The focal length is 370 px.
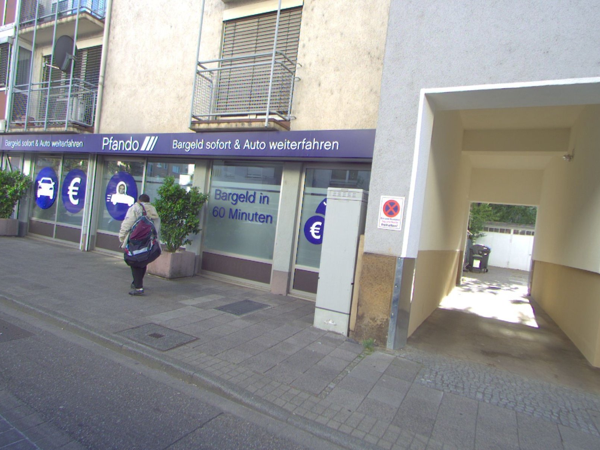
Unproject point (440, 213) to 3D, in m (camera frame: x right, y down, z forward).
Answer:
(2.58, -0.20, 6.87)

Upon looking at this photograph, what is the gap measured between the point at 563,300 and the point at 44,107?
1316 centimetres

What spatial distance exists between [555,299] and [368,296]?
6.28 metres

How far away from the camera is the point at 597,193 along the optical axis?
223 inches

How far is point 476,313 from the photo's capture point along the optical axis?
313 inches

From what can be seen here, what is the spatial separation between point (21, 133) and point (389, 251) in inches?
429

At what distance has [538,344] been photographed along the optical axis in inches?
231

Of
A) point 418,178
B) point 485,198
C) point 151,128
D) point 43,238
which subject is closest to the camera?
point 418,178

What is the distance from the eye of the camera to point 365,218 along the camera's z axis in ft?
16.5

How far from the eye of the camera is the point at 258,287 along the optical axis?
23.7ft

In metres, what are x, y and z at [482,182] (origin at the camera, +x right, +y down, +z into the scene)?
(6.58, -1.46, 13.53)

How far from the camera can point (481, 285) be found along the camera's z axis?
47.2 feet

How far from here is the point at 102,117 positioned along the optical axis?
959 cm

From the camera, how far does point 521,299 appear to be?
11.4m

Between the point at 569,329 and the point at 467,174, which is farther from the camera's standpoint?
the point at 467,174

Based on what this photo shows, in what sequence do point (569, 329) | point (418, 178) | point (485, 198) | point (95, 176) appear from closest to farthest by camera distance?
point (418, 178), point (569, 329), point (95, 176), point (485, 198)

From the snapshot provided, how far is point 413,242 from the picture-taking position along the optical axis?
15.2 ft

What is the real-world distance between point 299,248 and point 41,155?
9.44 m

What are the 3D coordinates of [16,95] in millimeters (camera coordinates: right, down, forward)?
(-8162, -3589, 10604)

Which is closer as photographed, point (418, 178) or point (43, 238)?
point (418, 178)

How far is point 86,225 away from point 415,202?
8552mm

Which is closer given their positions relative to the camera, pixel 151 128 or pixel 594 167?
pixel 594 167

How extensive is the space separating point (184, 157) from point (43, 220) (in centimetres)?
672
